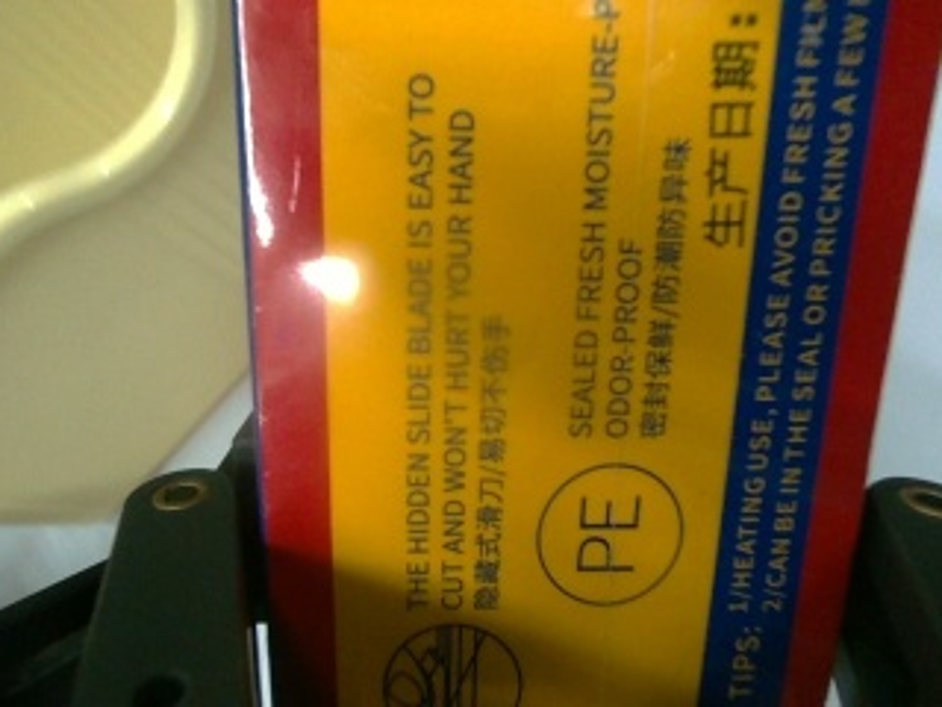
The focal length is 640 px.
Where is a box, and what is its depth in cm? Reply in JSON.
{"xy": [581, 190], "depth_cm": 5.9}
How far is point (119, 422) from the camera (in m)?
0.279
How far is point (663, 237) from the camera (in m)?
0.060
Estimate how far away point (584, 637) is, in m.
0.071
